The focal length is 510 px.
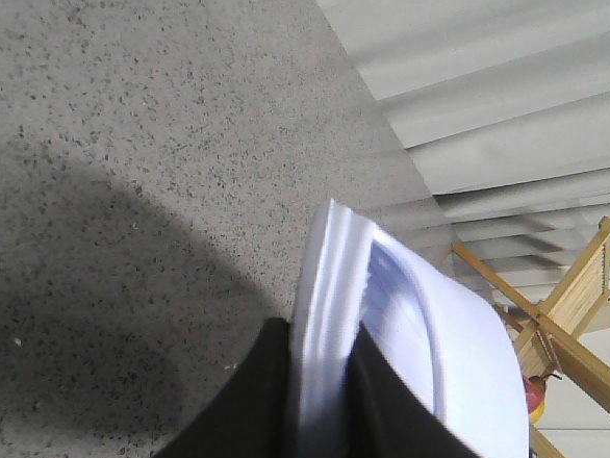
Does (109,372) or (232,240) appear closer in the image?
(109,372)

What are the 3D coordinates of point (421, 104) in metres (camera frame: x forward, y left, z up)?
(0.672, -0.154, 0.165)

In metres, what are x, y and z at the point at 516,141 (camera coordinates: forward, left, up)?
(0.736, -0.306, 0.127)

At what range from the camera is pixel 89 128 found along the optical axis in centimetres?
22.9

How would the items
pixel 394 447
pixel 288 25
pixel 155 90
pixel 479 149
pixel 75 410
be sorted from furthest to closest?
pixel 479 149
pixel 288 25
pixel 155 90
pixel 75 410
pixel 394 447

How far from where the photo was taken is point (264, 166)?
1.192 ft

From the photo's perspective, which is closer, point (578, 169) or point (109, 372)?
point (109, 372)

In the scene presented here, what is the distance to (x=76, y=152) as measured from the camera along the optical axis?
0.221 meters

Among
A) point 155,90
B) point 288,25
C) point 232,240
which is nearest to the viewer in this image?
point 155,90

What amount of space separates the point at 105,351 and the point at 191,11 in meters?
0.202

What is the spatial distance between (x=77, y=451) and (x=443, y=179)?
0.709 m

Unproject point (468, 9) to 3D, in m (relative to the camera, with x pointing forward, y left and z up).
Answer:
(0.524, -0.170, 0.227)

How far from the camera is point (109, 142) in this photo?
9.39 inches

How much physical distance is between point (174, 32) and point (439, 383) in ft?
0.809

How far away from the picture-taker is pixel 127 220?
24.2 cm

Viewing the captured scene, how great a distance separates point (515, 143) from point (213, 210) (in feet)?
1.893

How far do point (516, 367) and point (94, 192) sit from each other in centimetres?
18.1

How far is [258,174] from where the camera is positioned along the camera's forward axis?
1.159 feet

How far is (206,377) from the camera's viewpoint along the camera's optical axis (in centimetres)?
27.8

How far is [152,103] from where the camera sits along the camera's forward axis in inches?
10.53

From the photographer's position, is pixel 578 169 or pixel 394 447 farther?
pixel 578 169

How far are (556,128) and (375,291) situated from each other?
672 mm

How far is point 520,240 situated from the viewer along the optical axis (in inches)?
42.36
